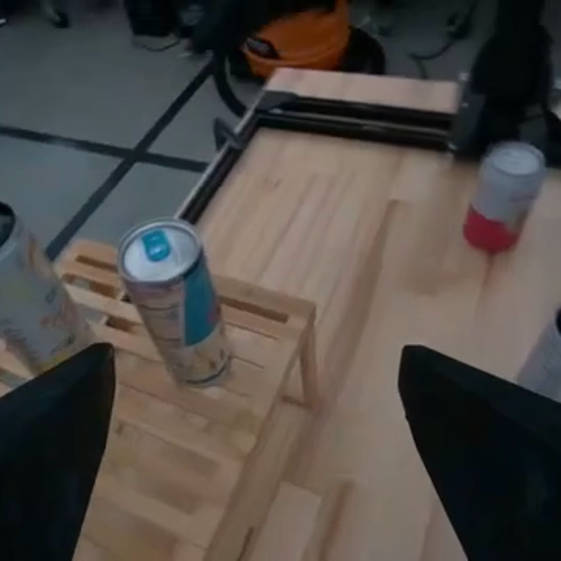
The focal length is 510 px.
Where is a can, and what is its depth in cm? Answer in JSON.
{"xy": [161, 250], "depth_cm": 29.6}
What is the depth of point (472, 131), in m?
0.71
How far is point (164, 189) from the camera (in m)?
2.16
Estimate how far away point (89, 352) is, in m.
0.10
